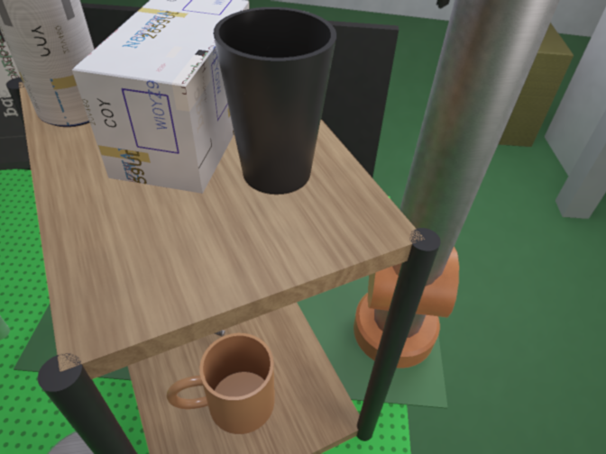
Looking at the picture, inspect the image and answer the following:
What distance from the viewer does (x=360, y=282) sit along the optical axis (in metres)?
0.665

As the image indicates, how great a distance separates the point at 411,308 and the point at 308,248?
9.7 centimetres

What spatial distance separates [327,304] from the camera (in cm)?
63.7

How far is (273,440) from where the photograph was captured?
1.631 feet

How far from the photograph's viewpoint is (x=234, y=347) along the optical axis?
1.654ft

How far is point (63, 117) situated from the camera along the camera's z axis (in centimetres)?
35.7

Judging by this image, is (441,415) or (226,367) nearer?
(226,367)

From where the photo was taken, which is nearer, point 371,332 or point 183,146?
point 183,146

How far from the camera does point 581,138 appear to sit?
1.726m

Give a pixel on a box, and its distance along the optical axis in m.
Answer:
(160, 95), 0.270 m

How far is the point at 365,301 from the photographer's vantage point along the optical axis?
0.600 m

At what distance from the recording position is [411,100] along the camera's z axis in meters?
2.150

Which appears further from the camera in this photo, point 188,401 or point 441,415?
point 441,415

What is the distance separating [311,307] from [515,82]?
40.3cm

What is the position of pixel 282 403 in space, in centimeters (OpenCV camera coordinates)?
(-2.2, 19.4, 52.5)

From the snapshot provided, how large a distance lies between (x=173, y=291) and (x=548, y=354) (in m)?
1.282

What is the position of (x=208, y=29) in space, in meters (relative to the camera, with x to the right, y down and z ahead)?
(-0.061, -0.128, 0.312)

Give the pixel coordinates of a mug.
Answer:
(233,377)

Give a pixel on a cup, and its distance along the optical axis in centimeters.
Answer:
(275,91), 25.7 centimeters

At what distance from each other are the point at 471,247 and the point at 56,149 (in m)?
1.394
